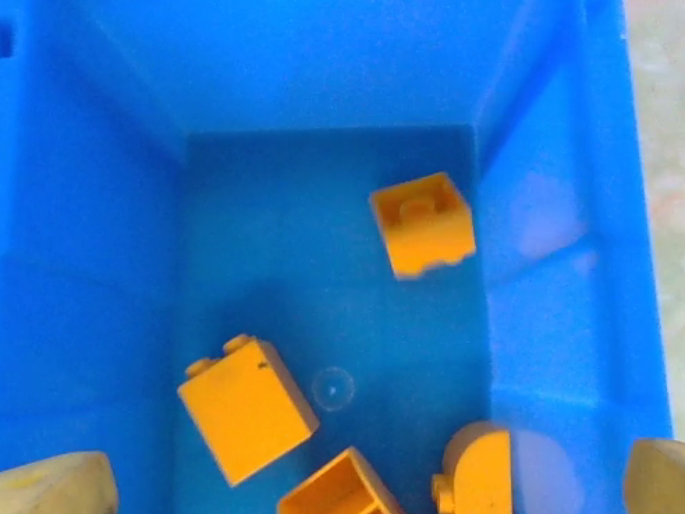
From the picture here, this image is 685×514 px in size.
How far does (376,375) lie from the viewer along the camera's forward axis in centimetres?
21.8

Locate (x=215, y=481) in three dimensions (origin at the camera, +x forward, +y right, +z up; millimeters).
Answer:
(213, -50, -88)

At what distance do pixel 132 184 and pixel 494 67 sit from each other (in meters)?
0.132

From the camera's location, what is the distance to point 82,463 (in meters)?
0.086

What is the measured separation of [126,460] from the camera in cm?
17.4

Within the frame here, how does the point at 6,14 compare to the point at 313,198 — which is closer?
the point at 6,14

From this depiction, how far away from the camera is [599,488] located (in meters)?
0.121

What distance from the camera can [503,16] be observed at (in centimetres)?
15.8

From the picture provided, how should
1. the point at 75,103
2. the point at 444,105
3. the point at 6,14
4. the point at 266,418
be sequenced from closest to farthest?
1. the point at 6,14
2. the point at 75,103
3. the point at 266,418
4. the point at 444,105

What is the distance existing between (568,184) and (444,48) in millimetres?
68

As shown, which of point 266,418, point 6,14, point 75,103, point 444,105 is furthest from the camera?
point 444,105

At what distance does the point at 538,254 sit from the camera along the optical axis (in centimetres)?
15.5

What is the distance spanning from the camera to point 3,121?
0.126 m

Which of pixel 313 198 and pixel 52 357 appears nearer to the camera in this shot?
pixel 52 357

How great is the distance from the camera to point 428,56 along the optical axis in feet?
0.584

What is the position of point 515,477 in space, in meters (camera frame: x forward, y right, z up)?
(0.182, 0.059, -0.075)

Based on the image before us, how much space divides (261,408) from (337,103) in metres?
0.117

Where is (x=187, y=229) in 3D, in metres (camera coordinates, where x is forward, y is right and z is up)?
(0.233, -0.066, 0.012)

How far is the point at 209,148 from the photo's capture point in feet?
0.775

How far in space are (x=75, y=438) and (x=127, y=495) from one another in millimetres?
37

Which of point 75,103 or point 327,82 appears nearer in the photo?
point 75,103

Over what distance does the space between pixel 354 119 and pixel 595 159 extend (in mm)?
124

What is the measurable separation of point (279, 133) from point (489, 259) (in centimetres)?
10.3
